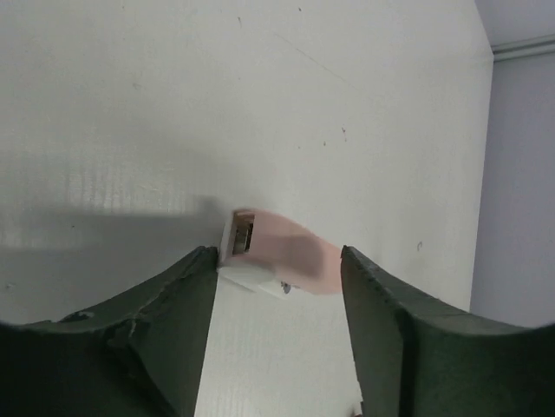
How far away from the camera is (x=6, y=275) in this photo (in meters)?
0.101

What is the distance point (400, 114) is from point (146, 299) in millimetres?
311

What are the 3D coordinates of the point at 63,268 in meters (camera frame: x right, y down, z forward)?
(-0.072, 0.019, 0.113)

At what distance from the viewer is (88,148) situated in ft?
0.379

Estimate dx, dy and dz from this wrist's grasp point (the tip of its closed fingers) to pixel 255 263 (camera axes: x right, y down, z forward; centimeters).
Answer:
(-0.9, 0.2, -1.4)

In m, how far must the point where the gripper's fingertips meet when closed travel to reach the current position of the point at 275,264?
0.013

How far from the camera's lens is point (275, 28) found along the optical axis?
18.3 cm

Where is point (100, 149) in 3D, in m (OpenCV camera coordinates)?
(-0.063, -0.022, 0.119)

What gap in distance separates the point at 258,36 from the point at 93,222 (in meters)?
0.122

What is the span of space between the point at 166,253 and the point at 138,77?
70mm

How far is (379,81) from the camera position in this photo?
0.943 ft

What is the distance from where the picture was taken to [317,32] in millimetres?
214

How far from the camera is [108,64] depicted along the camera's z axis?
118 millimetres

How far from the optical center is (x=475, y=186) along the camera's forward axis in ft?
2.156

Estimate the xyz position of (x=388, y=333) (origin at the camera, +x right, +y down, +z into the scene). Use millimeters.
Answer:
(26, 29, 80)

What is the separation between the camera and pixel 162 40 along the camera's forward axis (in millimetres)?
133

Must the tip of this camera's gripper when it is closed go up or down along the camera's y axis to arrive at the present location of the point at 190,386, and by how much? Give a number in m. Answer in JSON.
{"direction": "down", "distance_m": 0.037}

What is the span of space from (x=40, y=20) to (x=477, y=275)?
2.773 feet

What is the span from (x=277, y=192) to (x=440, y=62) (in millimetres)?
347

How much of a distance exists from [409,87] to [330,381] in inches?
11.31

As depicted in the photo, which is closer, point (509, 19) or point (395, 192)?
point (395, 192)

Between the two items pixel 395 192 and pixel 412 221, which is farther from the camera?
pixel 412 221

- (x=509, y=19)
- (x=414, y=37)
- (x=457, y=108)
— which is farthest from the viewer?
(x=509, y=19)

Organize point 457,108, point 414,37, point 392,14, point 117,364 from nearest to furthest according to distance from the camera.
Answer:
point 117,364 < point 392,14 < point 414,37 < point 457,108

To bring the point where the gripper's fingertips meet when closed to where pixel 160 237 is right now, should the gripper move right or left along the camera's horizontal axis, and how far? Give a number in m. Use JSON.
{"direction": "left", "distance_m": 0.048}

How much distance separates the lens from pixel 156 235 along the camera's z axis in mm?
138

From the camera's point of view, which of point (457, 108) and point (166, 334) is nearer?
point (166, 334)
